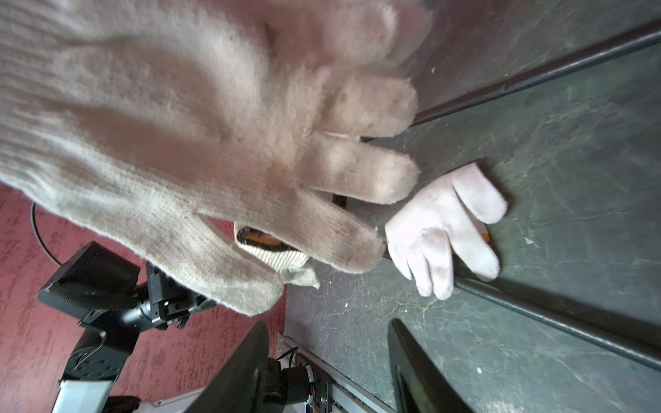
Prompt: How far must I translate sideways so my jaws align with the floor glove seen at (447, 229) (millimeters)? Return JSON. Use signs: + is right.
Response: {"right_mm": 131}

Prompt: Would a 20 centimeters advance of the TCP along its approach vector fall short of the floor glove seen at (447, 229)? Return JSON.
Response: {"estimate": false}

